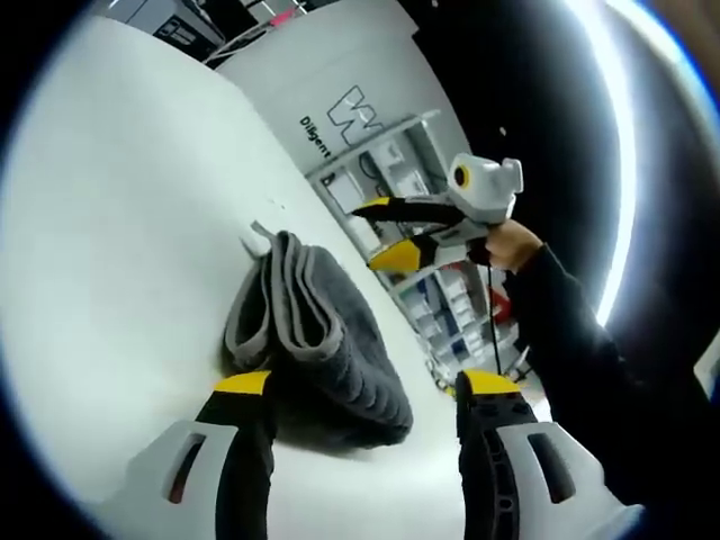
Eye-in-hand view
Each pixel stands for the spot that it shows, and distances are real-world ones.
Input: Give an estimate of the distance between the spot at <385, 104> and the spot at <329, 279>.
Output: roughly 2.73 metres
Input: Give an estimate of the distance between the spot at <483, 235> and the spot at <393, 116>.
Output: roughly 2.68 metres
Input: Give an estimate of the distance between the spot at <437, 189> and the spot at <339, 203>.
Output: roughly 1.25 metres
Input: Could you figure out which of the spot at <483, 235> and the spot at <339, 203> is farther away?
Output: The spot at <339, 203>, I'd say.
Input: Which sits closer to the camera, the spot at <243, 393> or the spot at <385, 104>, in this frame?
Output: It's the spot at <243, 393>.
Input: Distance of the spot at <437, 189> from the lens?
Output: Roughly 2.75 metres.
